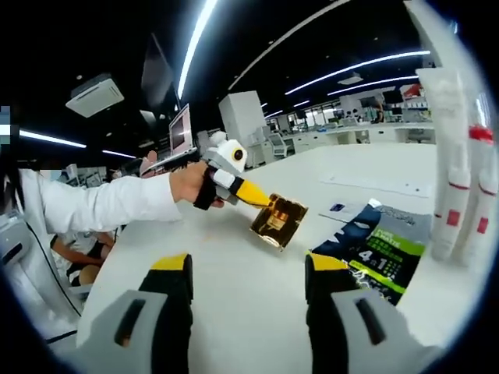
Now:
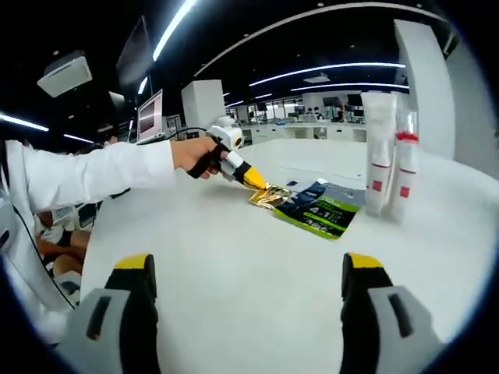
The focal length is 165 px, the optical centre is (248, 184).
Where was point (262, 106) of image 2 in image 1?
[301, 114]
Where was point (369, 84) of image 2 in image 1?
[401, 78]
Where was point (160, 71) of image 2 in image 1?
[192, 87]
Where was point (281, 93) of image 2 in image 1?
[319, 98]
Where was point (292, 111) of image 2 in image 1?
[332, 116]
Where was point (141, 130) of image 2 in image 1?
[174, 146]
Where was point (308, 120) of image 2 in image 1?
[348, 124]
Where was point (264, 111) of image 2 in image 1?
[304, 118]
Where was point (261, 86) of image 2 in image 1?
[298, 93]
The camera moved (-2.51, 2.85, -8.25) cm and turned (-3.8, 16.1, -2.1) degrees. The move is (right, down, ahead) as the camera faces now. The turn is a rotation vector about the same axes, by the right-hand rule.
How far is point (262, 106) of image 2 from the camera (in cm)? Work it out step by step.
Match in image 1: (301, 114)
Lens distortion: too large to triangulate
Depth ≈ 476.7 cm
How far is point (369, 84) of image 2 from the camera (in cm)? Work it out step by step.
Match in image 1: (401, 78)
Lens distortion: too large to triangulate
Depth ≈ 329.5 cm
